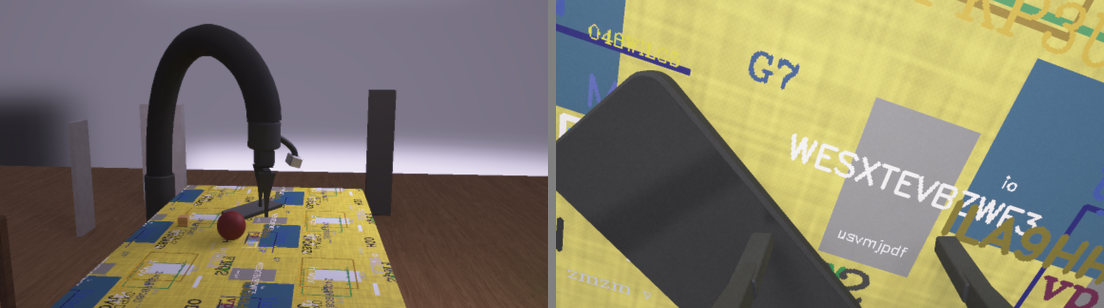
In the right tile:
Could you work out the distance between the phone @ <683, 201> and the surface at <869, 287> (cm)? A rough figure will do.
9 centimeters.
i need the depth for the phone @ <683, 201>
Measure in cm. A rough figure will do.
12 centimeters.
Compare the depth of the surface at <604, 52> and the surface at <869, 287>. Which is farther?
The surface at <869, 287>.
